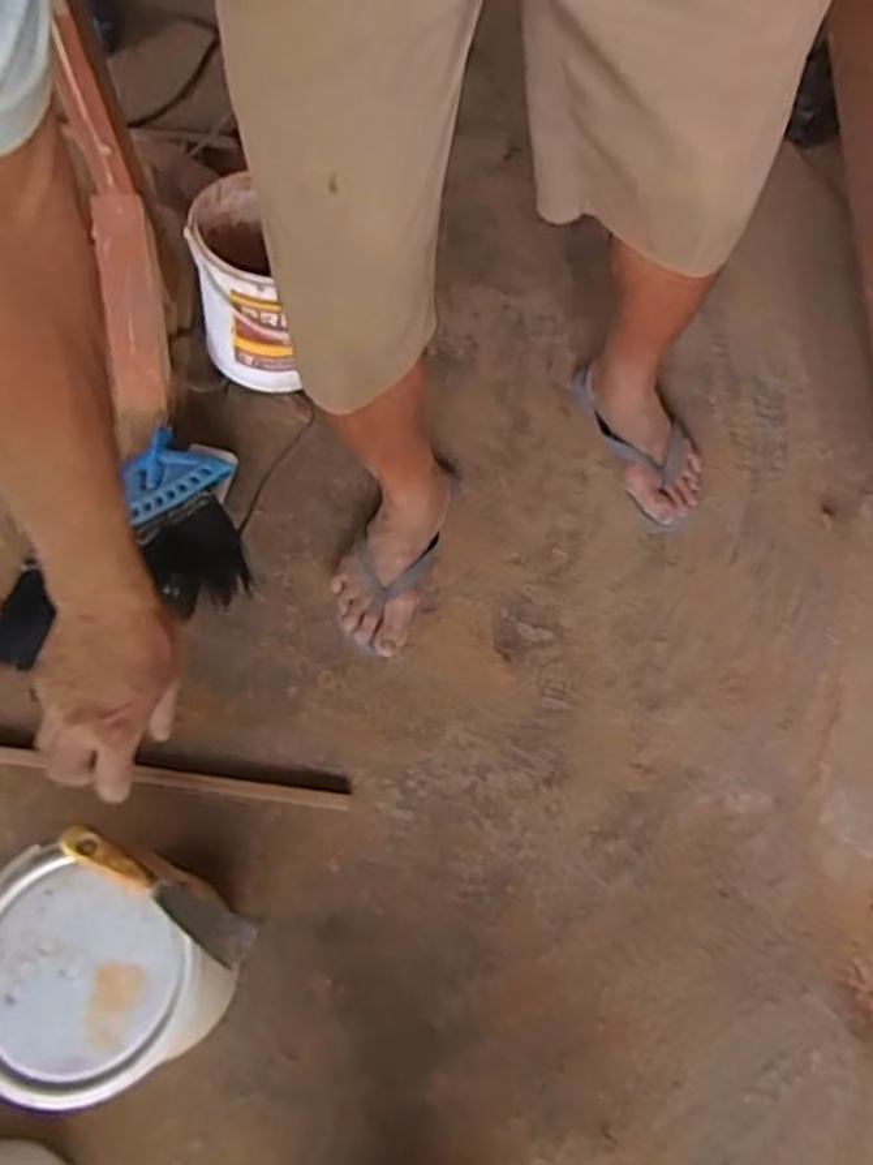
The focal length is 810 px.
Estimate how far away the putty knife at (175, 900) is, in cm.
64.8
